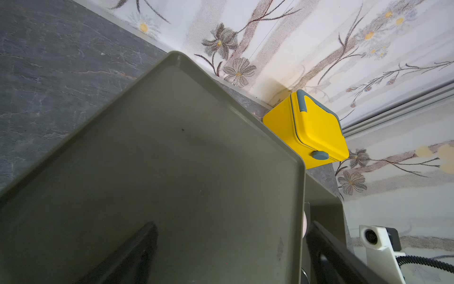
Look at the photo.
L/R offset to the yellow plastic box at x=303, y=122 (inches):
7 to the right
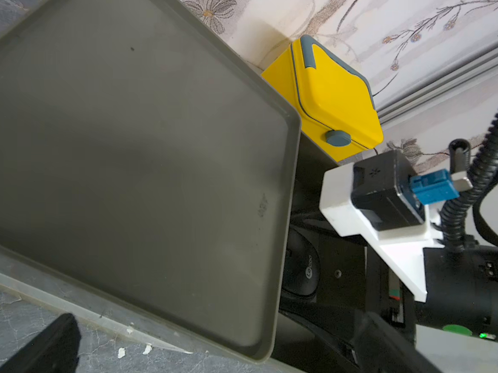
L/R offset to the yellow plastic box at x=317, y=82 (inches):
7 to the right
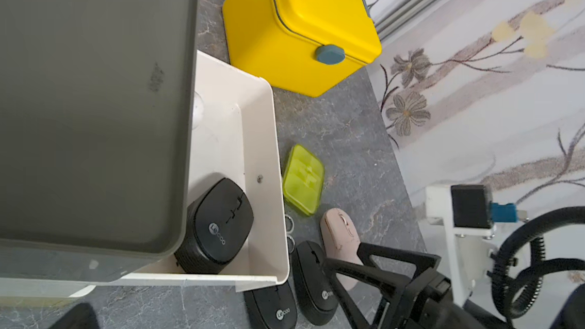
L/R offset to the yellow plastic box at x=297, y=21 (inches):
2 to the right
